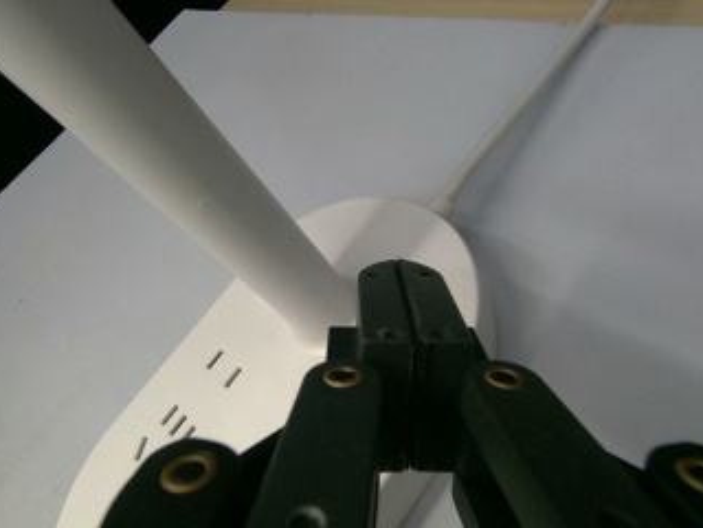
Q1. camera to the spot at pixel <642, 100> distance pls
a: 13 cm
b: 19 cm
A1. b: 19 cm

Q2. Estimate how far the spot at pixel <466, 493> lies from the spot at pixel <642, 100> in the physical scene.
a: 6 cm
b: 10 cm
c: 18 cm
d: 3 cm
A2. c: 18 cm

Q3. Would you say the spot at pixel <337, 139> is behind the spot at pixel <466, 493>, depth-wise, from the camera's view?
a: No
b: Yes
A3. b: Yes

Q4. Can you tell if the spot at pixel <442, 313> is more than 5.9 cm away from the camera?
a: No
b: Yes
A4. b: Yes

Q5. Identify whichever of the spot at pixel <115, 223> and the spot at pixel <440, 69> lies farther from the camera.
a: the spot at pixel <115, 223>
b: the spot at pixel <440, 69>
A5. a: the spot at pixel <115, 223>

